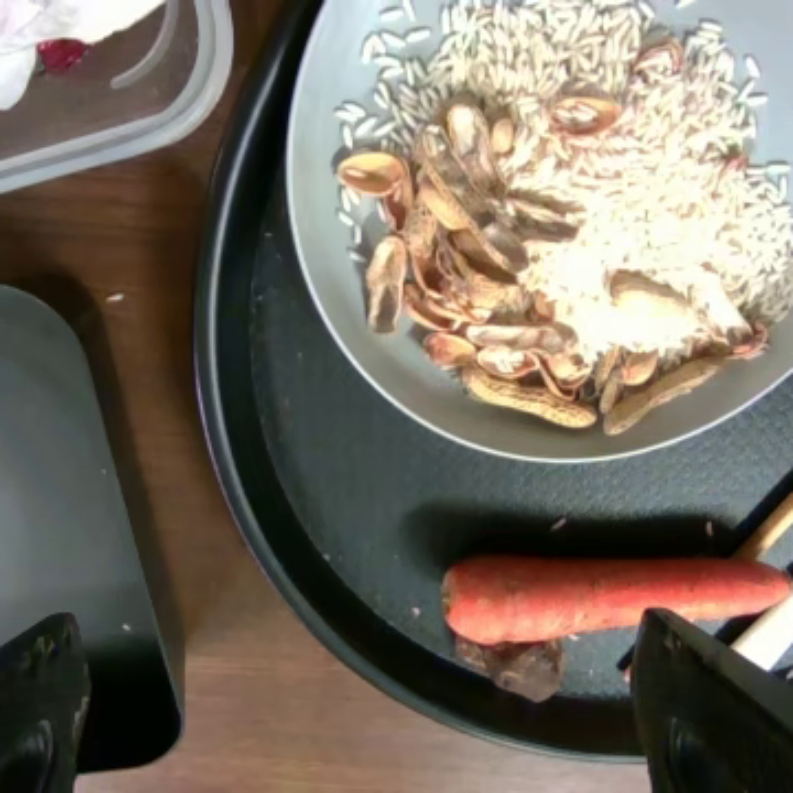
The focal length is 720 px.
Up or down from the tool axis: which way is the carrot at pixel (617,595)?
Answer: down
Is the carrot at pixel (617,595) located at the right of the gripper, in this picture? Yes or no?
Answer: Yes
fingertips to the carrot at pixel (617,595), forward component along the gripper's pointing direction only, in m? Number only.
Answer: 0.132
